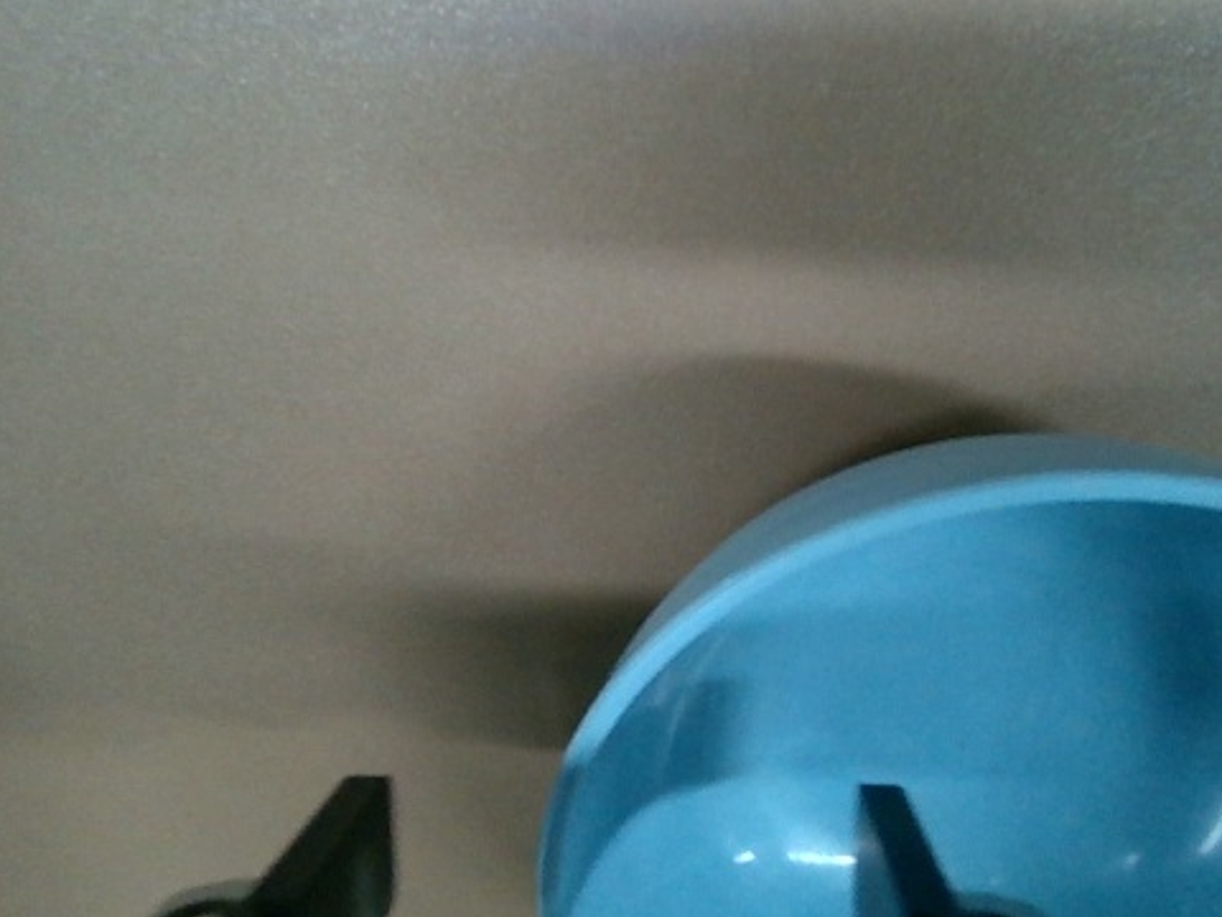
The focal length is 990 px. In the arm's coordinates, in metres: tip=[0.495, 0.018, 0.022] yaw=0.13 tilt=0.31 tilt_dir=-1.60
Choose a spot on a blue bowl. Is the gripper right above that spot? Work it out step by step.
Blue bowl: pixel (1177, 709)
Spot straight below the gripper: (623, 852)
Error right in the picture ≈ 0.097 m
Error up in the picture ≈ 0.016 m
Picture right, in the arm's axes = (cos(yaw), sin(yaw)) = (cos(0.13), sin(0.13)) = (0.992, 0.130)
Picture up, in the arm's axes = (-sin(yaw), cos(yaw)) = (-0.130, 0.992)
Move = error right × picture right + error up × picture up = 0.097 × (0.992, 0.130) + 0.016 × (-0.130, 0.992) = (0.094, 0.028) m
Target = tip + move = (0.495, 0.018) + (0.094, 0.028) = (0.589, 0.046) m
Length of the move = √(0.094² + 0.028²) = 0.098 m
Lined up (within 0.02 m)? 0.098 ≥ 0.02, so no
